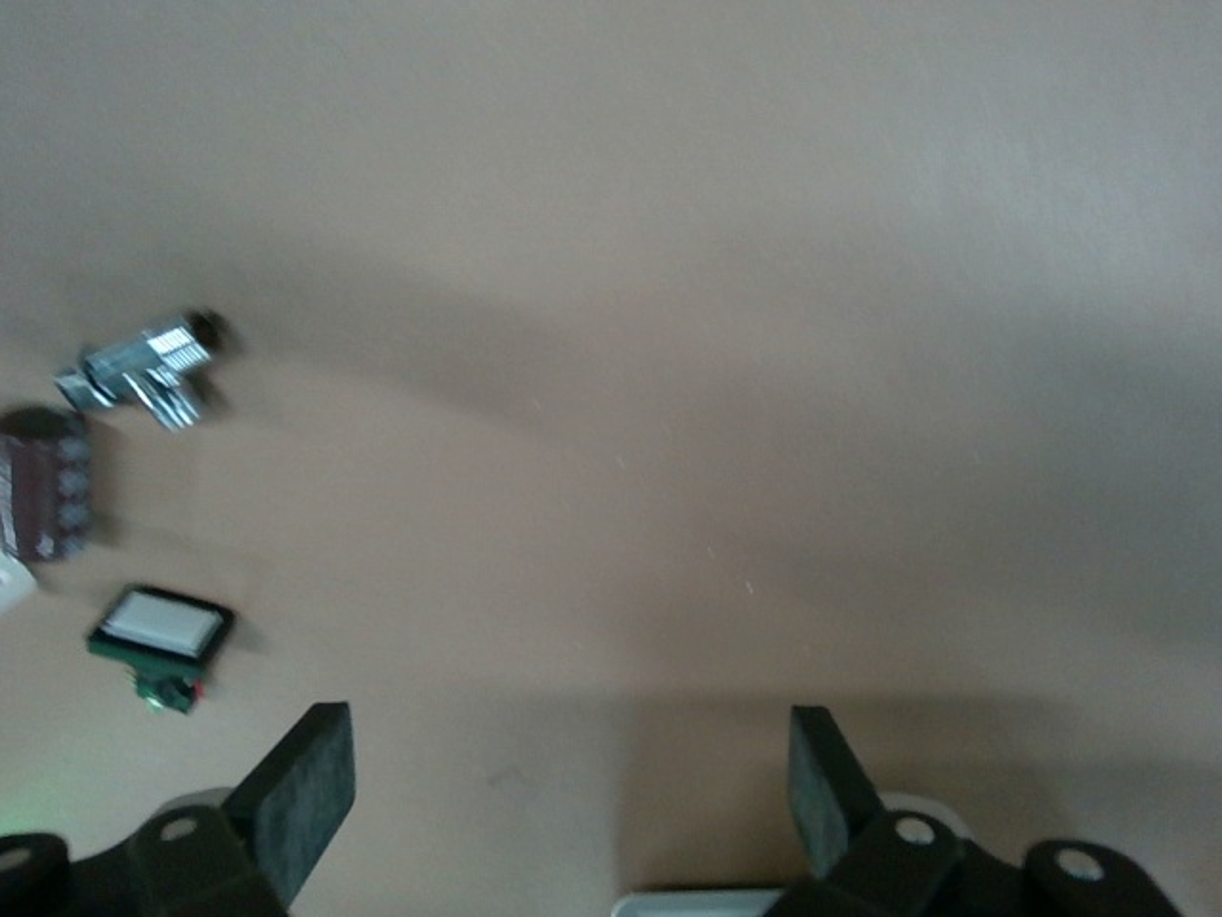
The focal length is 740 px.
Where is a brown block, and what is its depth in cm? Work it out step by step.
Position in the image: (46, 482)
Opposite edges: (46, 407), (46, 562)
Span in the image = 562 − 407 = 155 px
True span ≈ 6.5 cm
Distance from the camera = focal length × true span / span in the image = 740 × 6.5 / 155 = 31.0 cm
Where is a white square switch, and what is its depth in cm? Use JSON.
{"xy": [161, 631], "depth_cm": 32.7}
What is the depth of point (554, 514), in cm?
32.1
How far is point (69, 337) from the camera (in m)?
0.290
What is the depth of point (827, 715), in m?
0.138
